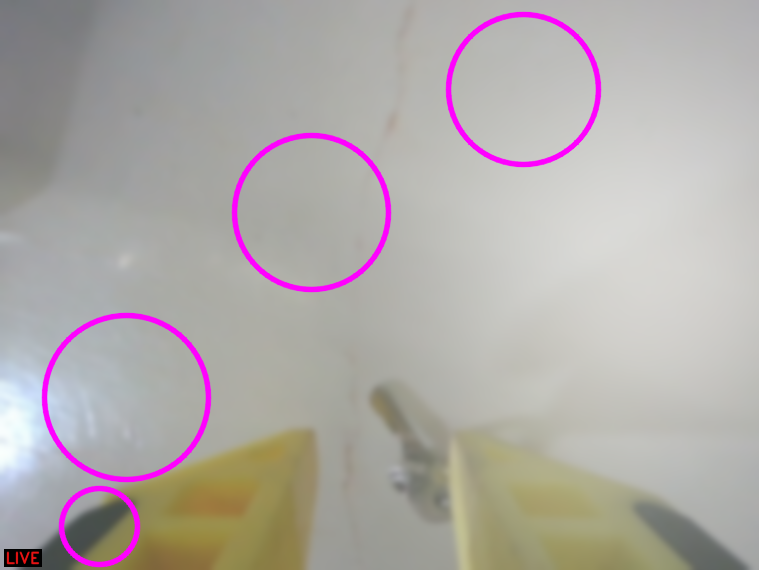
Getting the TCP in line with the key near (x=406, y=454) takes 0.2 inches to the right and 0.3 inches down.
